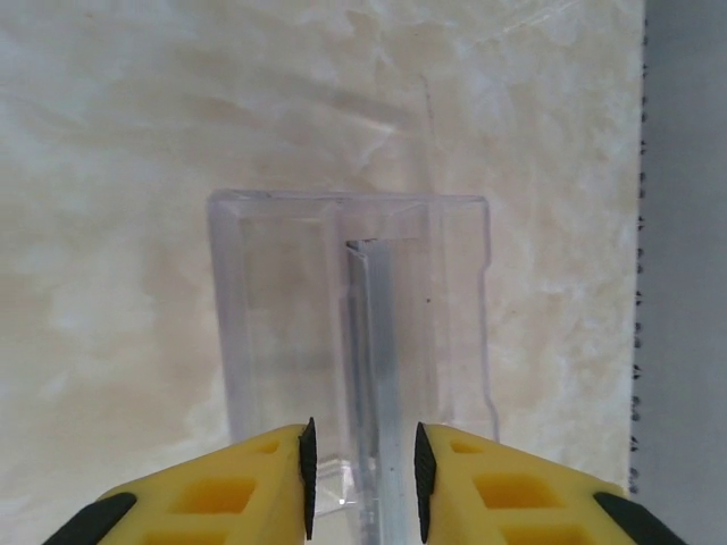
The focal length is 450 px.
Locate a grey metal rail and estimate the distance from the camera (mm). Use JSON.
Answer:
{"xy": [682, 274], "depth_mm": 327}

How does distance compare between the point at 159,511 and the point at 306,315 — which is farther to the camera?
the point at 306,315

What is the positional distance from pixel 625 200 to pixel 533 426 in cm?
15.7

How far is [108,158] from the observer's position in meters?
0.136

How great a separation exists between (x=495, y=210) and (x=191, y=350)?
155 millimetres

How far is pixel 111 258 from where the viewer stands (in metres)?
0.137

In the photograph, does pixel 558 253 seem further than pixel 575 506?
Yes

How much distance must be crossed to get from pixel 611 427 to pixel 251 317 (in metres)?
0.247

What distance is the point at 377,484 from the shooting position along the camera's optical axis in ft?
0.625

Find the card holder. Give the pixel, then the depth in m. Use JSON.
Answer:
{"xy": [353, 308], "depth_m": 0.187}

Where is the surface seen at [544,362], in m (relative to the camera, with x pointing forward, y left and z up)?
(0.247, -0.100, -0.047)

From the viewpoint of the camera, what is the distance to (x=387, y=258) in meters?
0.191

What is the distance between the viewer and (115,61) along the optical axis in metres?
0.136

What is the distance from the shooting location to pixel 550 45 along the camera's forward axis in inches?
9.53

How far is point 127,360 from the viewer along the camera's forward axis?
14.0 centimetres

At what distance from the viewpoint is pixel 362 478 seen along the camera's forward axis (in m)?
0.189

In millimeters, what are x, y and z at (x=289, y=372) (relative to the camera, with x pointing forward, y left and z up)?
(172, 29, -37)

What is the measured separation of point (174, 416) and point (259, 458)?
88 millimetres

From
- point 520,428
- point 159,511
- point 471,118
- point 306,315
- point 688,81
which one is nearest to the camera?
point 159,511
